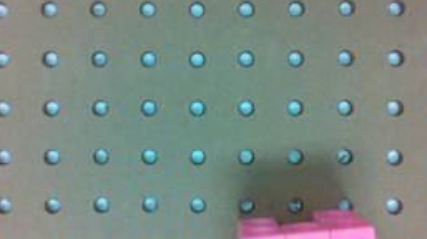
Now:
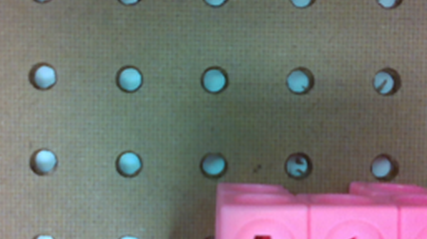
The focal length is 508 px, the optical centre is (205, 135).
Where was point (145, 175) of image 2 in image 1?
[207, 211]
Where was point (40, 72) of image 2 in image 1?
[147, 154]
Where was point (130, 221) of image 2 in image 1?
[199, 238]
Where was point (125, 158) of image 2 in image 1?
[195, 201]
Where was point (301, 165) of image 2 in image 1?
[297, 204]
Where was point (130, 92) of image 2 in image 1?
[198, 164]
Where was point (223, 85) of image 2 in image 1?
[251, 159]
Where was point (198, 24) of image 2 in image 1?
[236, 125]
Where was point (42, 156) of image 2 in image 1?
[148, 201]
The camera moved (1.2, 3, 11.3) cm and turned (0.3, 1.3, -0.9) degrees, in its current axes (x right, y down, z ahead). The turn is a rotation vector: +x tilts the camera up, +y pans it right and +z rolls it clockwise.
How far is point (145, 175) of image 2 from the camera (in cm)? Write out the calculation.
In image 1: (207, 211)
Lens distortion: small
With the camera's turn undone = (207, 211) rotated by (-0.3, -1.3, 0.9) degrees = (194, 214)
Parallax in x = 194 − 145 = 49 px
Pixels from centre = 194 − 205 = -11 px
Depth = (focal length × move right − pixels from centre × move ahead) ÷ parallax = (508 × 1.2 − (-11) × 11.3) ÷ 49 = (609.6 − (-124.3)) ÷ 49 = 733.9 ÷ 49 = 15.0 cm
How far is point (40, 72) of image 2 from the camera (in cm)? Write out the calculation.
In image 1: (147, 154)
Lens distortion: small
With the camera's turn undone = (147, 154) rotated by (-0.3, -1.3, 0.9) degrees = (135, 156)
Parallax in x = 135 − 40 = 95 px
Pixels from centre = 135 − 205 = -70 px
Depth = (focal length × move right − pixels from centre × move ahead) ÷ parallax = (508 × 1.2 − (-70) × 11.3) ÷ 95 = (609.6 − (-791)) ÷ 95 = 1400.6 ÷ 95 = 14.7 cm
